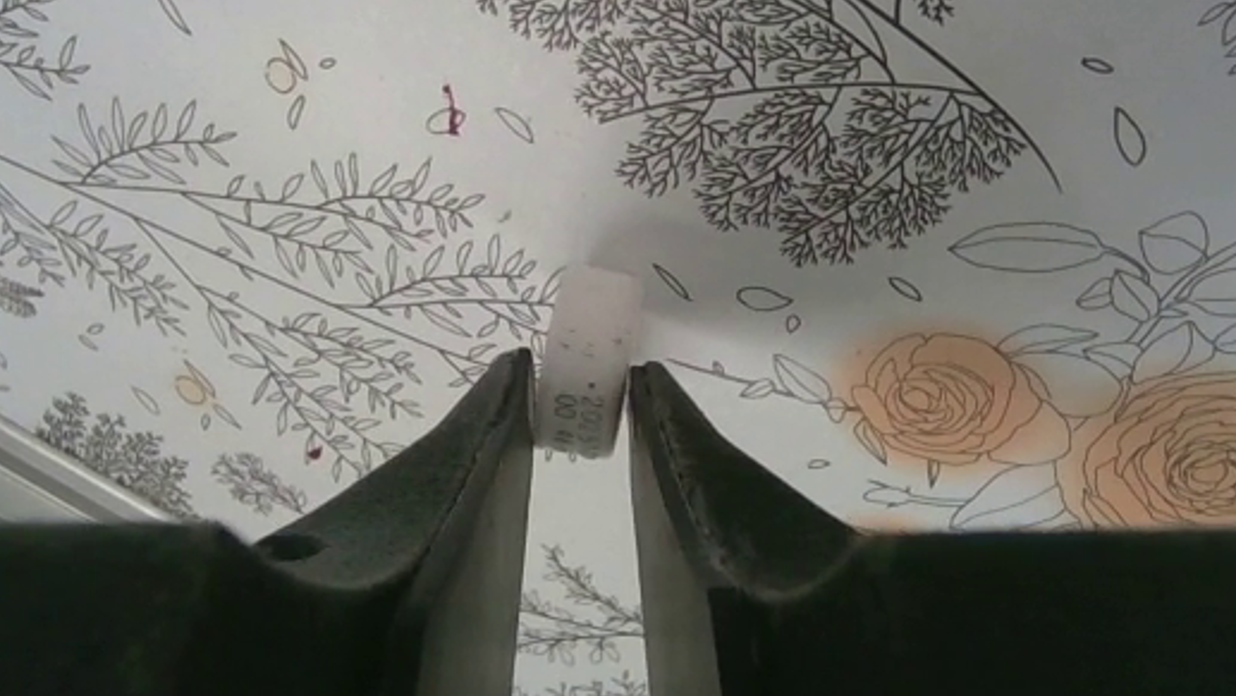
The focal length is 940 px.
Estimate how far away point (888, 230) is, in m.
0.14
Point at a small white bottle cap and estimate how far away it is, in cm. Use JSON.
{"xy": [596, 350], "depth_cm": 14.7}
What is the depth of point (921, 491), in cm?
16.4
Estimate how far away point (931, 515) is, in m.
0.17
